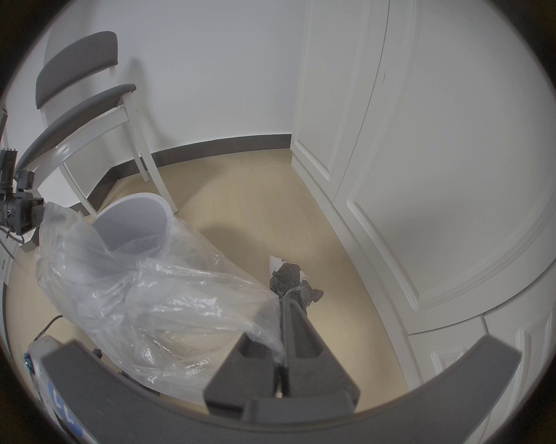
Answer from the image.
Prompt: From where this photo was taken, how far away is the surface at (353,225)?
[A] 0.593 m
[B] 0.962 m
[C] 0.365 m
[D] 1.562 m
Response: [C]

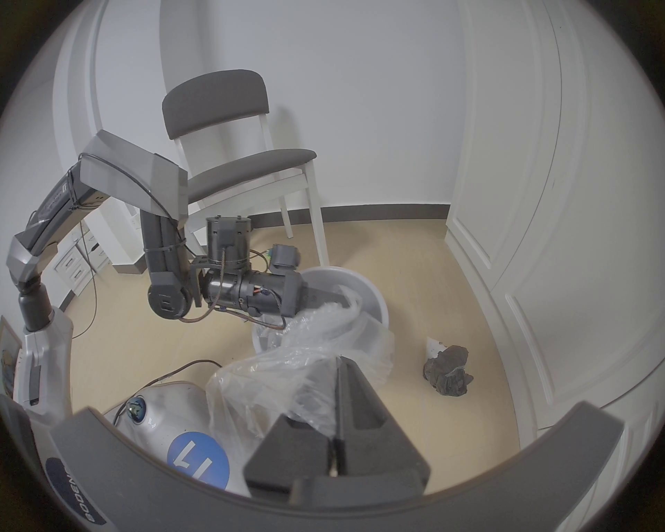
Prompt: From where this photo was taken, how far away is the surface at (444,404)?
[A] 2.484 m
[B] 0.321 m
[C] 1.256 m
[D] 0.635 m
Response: [B]

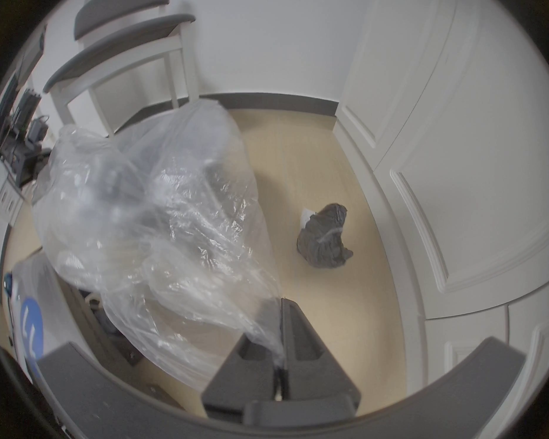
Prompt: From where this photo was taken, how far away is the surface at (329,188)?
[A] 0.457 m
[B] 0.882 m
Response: [A]

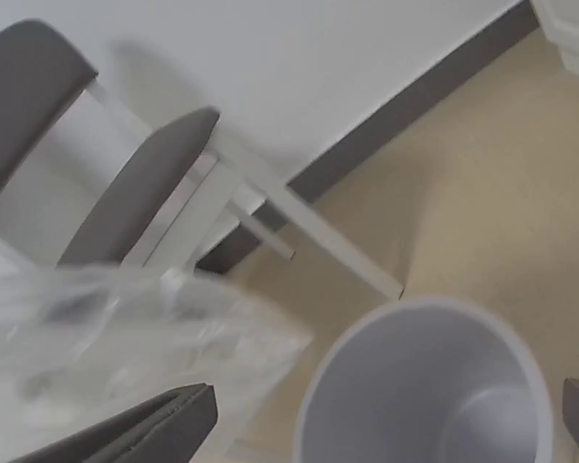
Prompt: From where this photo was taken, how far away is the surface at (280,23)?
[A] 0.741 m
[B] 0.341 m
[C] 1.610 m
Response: [A]

